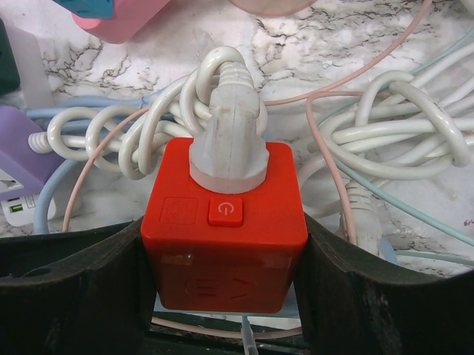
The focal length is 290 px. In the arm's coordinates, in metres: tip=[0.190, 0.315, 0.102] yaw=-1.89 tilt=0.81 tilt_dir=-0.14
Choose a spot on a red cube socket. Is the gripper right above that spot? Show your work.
Red cube socket: pixel (224, 251)
Going straight down, the gripper lands at: (227, 217)
Gap right in the image ≈ 0.010 m
Gap up in the image ≈ -0.001 m
Image right, in the arm's axes = (cos(yaw), sin(yaw)) = (cos(-1.89), sin(-1.89)) = (-0.314, -0.949)
Image up, in the arm's axes = (-sin(yaw), cos(yaw)) = (0.949, -0.314)
Move = gap right × image right + gap up × image up = 0.010 × (-0.314, -0.949) + (-0.001) × (0.949, -0.314) = (-0.004, -0.009) m
Goal = tip + move = (0.190, 0.315) + (-0.004, -0.009) = (0.186, 0.306) m
Distance to move = √((-0.004)² + (-0.009)²) = 0.010 m
Lined up (within 0.02 m)? 0.010 < 0.02, so yes
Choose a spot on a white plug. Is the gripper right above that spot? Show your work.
White plug: pixel (227, 153)
Going straight down, the gripper lands at: (227, 217)
Gap right in the image ≈ 0.011 m
Gap up in the image ≈ 0.032 m
Image right, in the arm's axes = (cos(yaw), sin(yaw)) = (cos(-1.89), sin(-1.89)) = (-0.314, -0.949)
Image up, in the arm's axes = (-sin(yaw), cos(yaw)) = (0.949, -0.314)
Move = gap right × image right + gap up × image up = 0.011 × (-0.314, -0.949) + 0.032 × (0.949, -0.314) = (0.027, -0.020) m
Goal = tip + move = (0.190, 0.315) + (0.027, -0.020) = (0.217, 0.295) m
Distance to move = √(0.027² + (-0.020)²) = 0.034 m
Lined up (within 0.02 m)? 0.034 ≥ 0.02, so no
